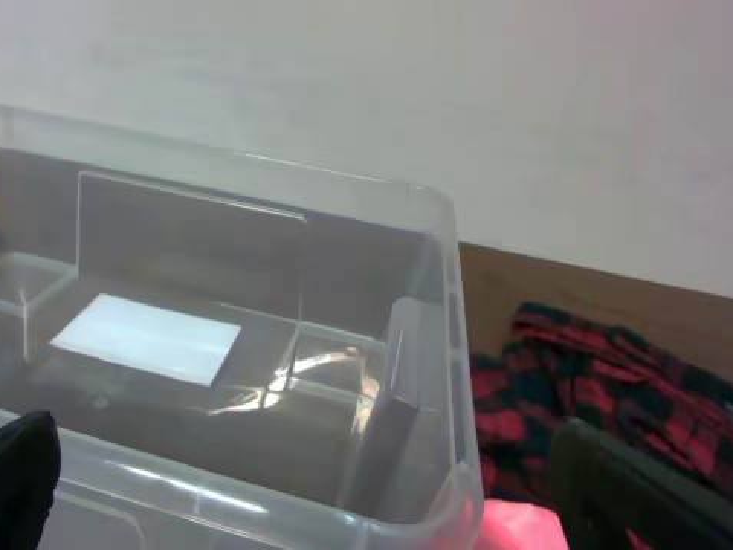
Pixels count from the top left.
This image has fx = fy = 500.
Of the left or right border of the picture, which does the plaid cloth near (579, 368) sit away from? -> left
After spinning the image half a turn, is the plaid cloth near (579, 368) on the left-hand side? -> yes
